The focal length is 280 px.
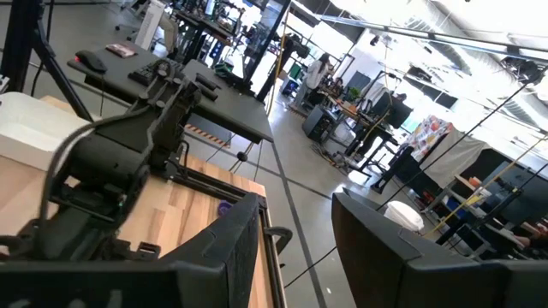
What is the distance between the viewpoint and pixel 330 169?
14.823 feet

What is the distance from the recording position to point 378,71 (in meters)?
5.352

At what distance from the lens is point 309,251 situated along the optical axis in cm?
237.8

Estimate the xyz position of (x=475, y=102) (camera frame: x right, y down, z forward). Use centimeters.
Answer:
(343.9, -89.4, 462.3)

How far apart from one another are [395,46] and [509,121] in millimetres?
2281

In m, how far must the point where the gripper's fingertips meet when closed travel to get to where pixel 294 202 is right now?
2.916

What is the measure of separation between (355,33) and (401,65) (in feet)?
3.474

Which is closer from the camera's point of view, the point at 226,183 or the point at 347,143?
the point at 226,183

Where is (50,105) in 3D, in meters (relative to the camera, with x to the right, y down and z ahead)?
(-0.543, -0.122, 0.676)

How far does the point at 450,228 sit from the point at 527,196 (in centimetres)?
83.8

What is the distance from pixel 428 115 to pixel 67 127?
5480mm

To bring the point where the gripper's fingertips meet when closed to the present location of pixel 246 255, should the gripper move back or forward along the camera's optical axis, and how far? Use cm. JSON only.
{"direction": "back", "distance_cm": 3.3}

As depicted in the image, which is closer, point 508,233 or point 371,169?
point 508,233

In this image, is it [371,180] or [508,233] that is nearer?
[508,233]

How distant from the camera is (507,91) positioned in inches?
173.52

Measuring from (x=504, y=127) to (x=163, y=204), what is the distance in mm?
5571

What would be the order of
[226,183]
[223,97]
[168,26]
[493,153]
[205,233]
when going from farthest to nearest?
[493,153]
[168,26]
[223,97]
[226,183]
[205,233]

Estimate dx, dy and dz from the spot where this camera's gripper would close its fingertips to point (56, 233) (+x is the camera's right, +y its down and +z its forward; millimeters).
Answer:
(-216, 56, 154)

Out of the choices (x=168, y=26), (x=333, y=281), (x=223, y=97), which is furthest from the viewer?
(x=168, y=26)

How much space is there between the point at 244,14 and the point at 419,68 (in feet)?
11.324

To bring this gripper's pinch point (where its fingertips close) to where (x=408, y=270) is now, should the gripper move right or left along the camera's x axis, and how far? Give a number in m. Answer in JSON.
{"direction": "right", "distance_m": 0.018}

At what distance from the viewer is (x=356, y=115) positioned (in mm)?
4828

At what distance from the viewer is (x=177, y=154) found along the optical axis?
84.6cm

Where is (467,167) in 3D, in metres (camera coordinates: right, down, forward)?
(3.318, 0.200, 4.639)

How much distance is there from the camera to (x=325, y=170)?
4370 mm

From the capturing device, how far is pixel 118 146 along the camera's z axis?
30.6 centimetres

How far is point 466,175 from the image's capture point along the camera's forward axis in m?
4.649
